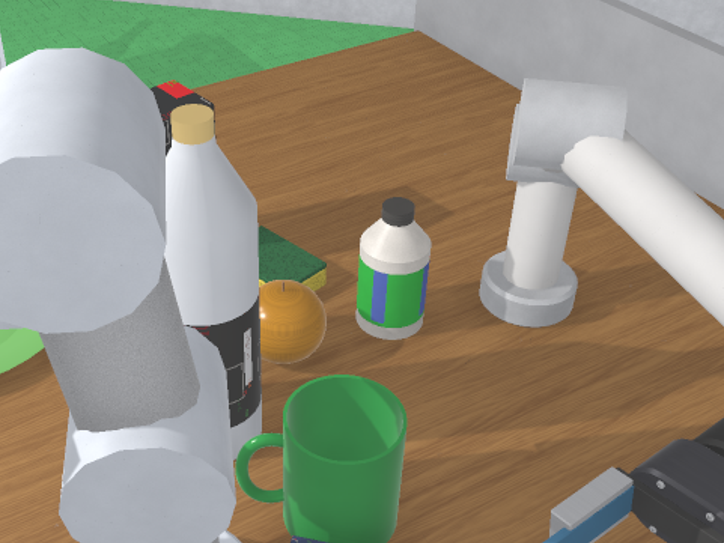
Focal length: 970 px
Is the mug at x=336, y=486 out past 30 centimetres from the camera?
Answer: yes
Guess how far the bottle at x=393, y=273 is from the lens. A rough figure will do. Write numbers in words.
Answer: ninety-one centimetres
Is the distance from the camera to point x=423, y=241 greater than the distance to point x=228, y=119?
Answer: no
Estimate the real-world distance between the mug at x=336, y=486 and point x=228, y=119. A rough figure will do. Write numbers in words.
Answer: seventy-two centimetres
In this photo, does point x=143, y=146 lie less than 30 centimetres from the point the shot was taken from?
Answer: no
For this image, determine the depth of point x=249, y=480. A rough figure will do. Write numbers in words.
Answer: seventy-five centimetres
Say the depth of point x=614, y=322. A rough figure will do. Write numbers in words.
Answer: one hundred centimetres
